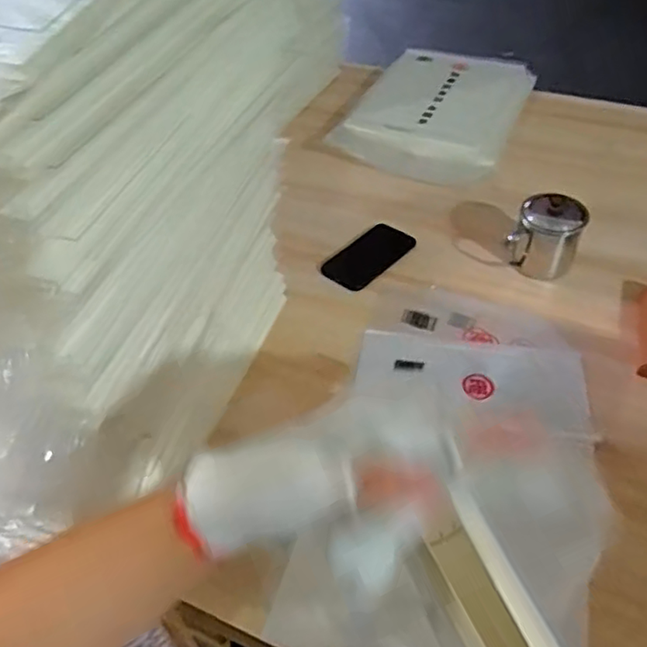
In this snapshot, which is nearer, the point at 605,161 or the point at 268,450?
the point at 268,450

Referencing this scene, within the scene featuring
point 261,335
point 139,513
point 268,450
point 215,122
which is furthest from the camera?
point 261,335

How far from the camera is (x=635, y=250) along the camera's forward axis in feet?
2.936

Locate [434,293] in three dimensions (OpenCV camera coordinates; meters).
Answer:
(0.159, -0.043, 0.858)

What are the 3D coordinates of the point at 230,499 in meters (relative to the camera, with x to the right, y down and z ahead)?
(-0.045, 0.085, 0.291)

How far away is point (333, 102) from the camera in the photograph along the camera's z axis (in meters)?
1.314

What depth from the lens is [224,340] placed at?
2.180ft

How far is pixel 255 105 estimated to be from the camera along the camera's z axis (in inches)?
20.38

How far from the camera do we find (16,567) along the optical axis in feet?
1.106

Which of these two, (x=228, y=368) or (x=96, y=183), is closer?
(x=96, y=183)

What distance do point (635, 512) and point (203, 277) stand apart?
0.492 m

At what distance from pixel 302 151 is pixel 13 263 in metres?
0.867

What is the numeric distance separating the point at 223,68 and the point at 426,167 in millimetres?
671

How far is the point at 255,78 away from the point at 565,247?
55.5cm

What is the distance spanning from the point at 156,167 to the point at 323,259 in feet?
1.771

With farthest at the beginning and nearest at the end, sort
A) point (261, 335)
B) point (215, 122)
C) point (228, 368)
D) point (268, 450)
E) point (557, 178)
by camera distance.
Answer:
point (557, 178) > point (261, 335) > point (228, 368) > point (215, 122) > point (268, 450)

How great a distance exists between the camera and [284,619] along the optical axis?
1.801 ft

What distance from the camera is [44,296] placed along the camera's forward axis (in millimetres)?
313

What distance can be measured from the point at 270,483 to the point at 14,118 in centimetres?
19.4

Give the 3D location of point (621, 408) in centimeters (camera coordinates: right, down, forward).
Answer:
(34.7, 9.9, 70.2)

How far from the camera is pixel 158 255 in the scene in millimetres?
436

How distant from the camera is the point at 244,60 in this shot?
1.537 feet
